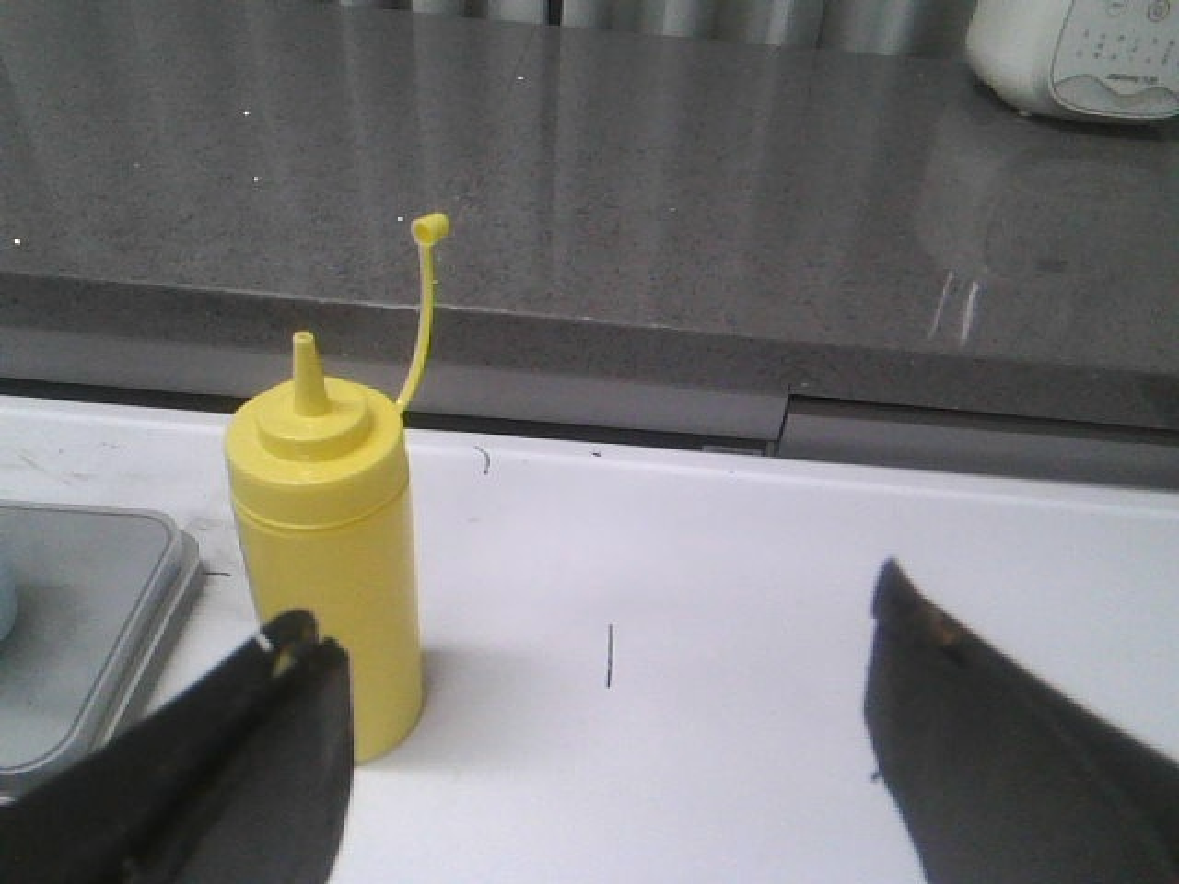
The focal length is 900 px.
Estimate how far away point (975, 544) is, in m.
0.529
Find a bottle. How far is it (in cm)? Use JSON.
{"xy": [317, 461], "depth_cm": 30.3}
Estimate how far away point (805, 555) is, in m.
0.514
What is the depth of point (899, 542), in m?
0.527
